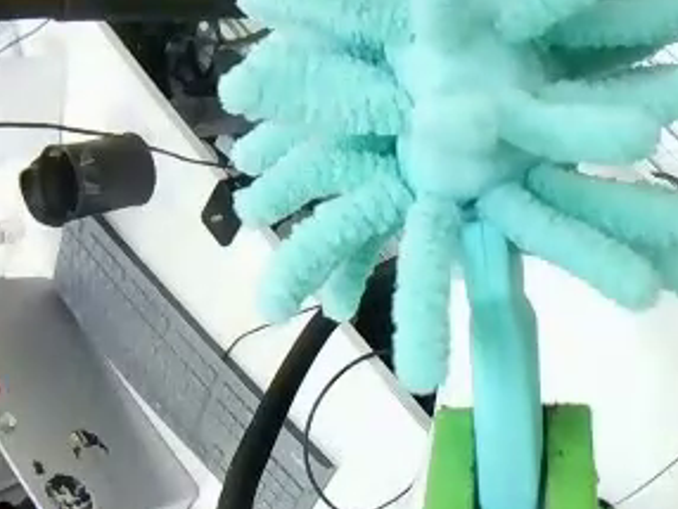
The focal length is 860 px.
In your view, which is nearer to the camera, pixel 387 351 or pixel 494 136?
pixel 494 136

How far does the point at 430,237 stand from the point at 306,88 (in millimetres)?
26

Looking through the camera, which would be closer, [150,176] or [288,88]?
[288,88]

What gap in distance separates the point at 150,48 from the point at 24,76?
176 mm

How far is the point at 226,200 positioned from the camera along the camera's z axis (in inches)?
33.16

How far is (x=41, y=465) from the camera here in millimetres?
847

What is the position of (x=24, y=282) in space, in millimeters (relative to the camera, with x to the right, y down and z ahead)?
(-400, 35, 1041)

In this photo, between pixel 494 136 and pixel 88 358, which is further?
pixel 88 358

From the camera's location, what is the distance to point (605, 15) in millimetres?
103

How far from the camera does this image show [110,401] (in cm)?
99.5

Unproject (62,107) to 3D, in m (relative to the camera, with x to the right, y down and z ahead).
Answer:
(-0.337, -0.174, 0.992)

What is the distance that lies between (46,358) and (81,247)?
0.456 feet

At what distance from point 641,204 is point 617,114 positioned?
13 millimetres

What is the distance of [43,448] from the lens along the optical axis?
0.868 metres

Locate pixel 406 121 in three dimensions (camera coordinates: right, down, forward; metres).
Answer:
(0.008, -0.017, 0.109)

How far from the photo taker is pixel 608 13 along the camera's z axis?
0.103 meters

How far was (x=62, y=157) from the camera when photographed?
873 millimetres

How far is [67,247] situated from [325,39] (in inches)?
38.33

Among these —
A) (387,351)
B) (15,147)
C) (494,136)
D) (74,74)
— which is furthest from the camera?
(15,147)

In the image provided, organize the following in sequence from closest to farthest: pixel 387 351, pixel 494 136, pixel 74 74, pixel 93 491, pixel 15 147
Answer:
pixel 494 136, pixel 387 351, pixel 93 491, pixel 74 74, pixel 15 147

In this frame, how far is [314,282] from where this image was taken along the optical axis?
0.125 metres

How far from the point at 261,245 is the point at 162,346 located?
0.669ft

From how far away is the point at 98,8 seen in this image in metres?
0.507
